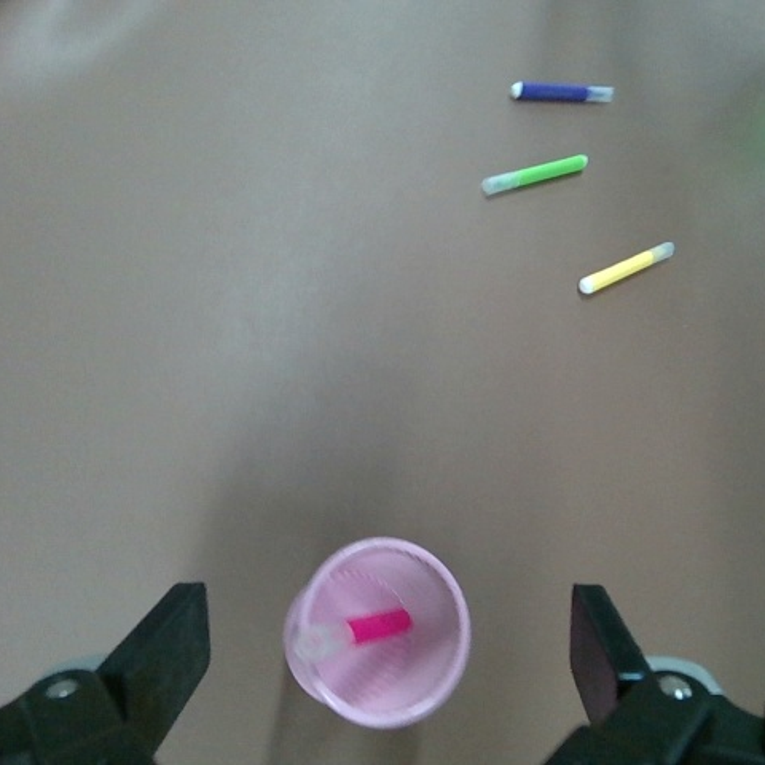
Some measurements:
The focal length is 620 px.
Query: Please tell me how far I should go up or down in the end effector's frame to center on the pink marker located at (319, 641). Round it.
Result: Down by 7 cm
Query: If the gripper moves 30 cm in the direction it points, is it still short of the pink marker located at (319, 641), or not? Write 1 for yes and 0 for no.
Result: 0
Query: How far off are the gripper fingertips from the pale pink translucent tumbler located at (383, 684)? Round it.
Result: Roughly 25 cm
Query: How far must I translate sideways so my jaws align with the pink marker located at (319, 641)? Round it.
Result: Left by 4 cm
